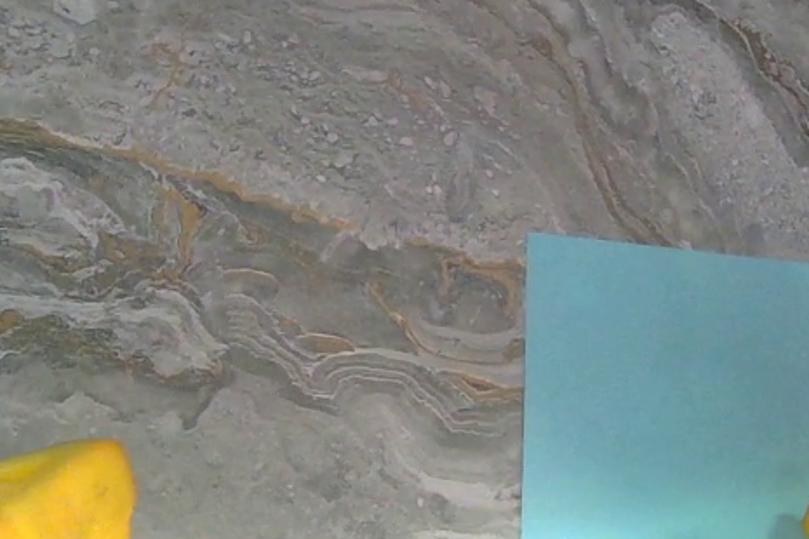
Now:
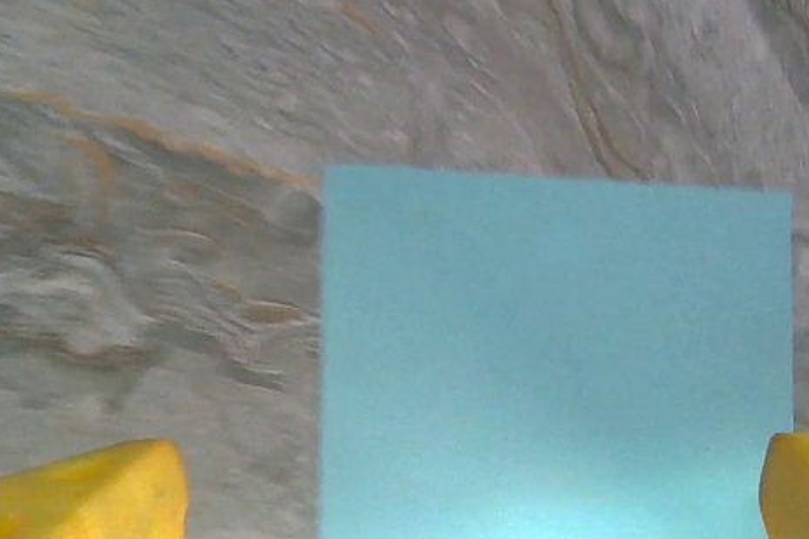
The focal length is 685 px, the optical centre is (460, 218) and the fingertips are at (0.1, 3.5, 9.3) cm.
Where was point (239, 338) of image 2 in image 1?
[298, 365]
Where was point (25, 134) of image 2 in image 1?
[127, 185]
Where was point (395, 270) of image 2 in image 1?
[433, 308]
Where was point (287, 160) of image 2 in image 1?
[342, 210]
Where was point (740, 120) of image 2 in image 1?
[739, 178]
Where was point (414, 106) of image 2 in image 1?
[449, 164]
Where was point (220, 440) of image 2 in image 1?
[279, 457]
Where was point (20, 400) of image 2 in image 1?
[112, 414]
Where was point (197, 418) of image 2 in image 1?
[260, 435]
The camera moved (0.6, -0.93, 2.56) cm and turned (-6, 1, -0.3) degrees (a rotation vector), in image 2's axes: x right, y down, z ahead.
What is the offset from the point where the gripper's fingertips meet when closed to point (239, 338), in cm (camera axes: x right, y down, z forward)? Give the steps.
Match in image 1: (298, 365)
Lens distortion: small
Without the rotation = (298, 365) rotated by (6, -1, 0.3) degrees = (288, 291)
Shift in x = 288 - 239 = 49 px
Pixels from centre = 288 - 460 = -172 px
Depth = (focal length * move right - pixels from centre * move ahead) / shift = (685 * 0.6 - (-172) * 2.56) / 49 = (411 - (-440.32)) / 49 = 851.32 / 49 = 17.4 cm
Right of the camera = (x - centre x) * depth / focal length = (239 - 460) * 17.4 / 685 = -5.6 cm
Down from the camera = (y - centre y) * depth / focal length = (338 - 218) * 17.4 / 685 = 3.0 cm
From the fingertips = (right, down, depth) - fingertips = (-5.6, 3.0, 17.4) - (0.1, 3.5, 9.3) = (-5.7, -0.5, 8.1) cm
Between the fingers? no
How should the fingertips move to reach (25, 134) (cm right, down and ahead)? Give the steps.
Match in image 1: (127, 185)
Lens distortion: small
Without the rotation = (127, 185) rotated by (6, -1, 0.3) degrees = (109, 110)
Shift in x = 109 - 25 = 84 px
Pixels from centre = 109 - 460 = -351 px
Depth = (focal length * move right - pixels from centre * move ahead) / shift = (685 * 0.6 - (-351) * 2.56) / 84 = (411 - (-898.56)) / 84 = 1309.56 / 84 = 15.6 cm
Right of the camera ≈ -10.1 cm
Down from the camera ≈ -1.9 cm
From the fingertips = (right, down, depth) - fingertips = (-10.1, -1.9, 15.6) - (0.1, 3.5, 9.3) = (-10.2, -5.4, 6.3) cm
Between the fingers? no
